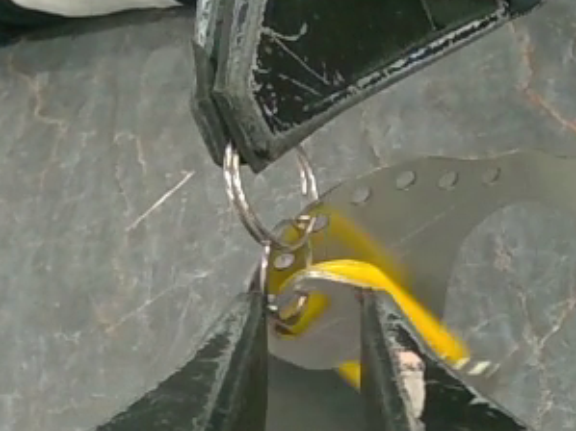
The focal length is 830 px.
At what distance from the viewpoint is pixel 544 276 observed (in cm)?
48.9

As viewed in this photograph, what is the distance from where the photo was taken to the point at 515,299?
48.8cm

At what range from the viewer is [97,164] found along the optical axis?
0.706 m

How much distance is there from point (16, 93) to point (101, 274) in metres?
0.279

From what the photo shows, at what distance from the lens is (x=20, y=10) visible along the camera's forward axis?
786 mm

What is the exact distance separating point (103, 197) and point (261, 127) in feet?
1.853

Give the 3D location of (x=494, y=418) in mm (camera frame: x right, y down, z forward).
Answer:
(23, 22, 91)

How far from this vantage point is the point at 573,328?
0.463 metres

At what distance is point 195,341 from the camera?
55.8cm

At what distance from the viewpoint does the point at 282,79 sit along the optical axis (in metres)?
0.138

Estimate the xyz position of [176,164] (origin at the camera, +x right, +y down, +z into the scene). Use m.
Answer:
(-0.088, -0.041, 0.669)

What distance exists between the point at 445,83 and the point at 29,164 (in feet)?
1.214

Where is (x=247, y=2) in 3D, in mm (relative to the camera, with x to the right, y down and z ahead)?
(-7, -35, 139)

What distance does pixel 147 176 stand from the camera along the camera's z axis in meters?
0.673

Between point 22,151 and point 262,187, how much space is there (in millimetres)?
262

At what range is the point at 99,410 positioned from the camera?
0.553m
